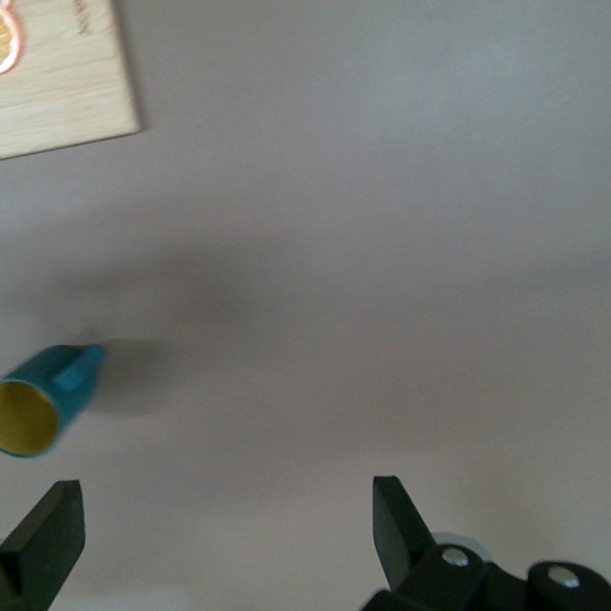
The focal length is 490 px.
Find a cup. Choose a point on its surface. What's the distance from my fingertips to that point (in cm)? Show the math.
Where the fingertips would meet: pixel (229, 486), depth ≈ 16.4 cm
Cup: pixel (24, 410), depth ≈ 48.0 cm
Ahead = object depth - fingertip depth = 48.0 - 16.4 = 31.6 cm
Right of the fingertips ≈ -22.1 cm
Down from the fingertips ≈ 4.1 cm
Straight-line distance = √(ahead² + right² + down²) = √(31.6² + (-22.1)² + 4.1²) = 38.8 cm
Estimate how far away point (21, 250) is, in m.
0.502
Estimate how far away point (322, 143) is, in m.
0.453
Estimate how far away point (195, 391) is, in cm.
53.7
